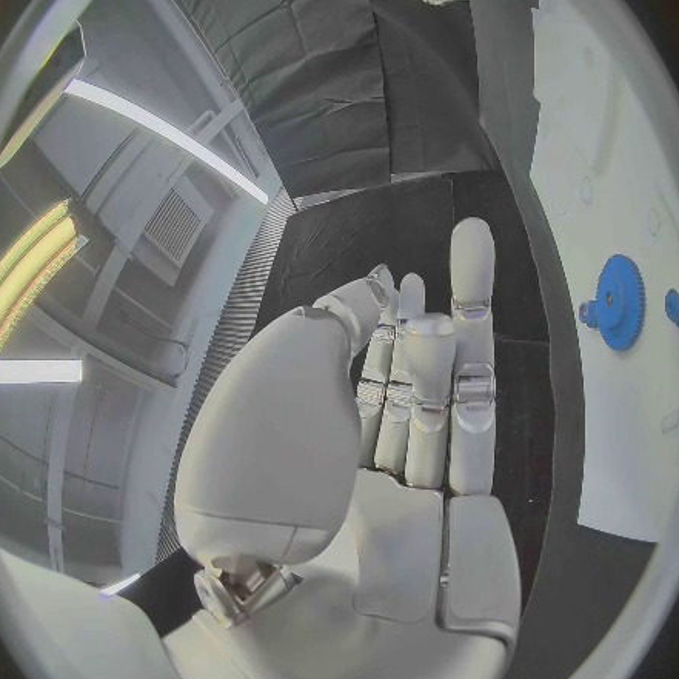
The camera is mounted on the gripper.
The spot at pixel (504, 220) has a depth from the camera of 75.7 centimetres.
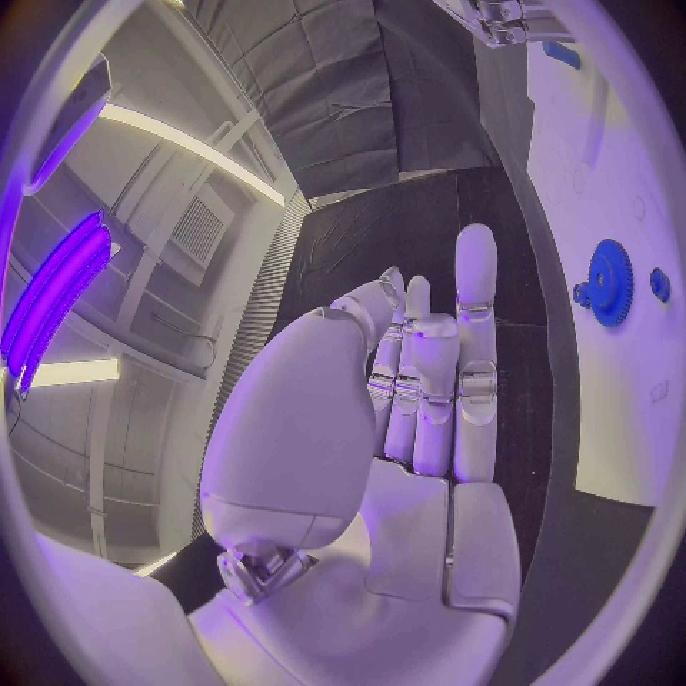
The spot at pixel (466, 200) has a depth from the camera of 81.3 centimetres.
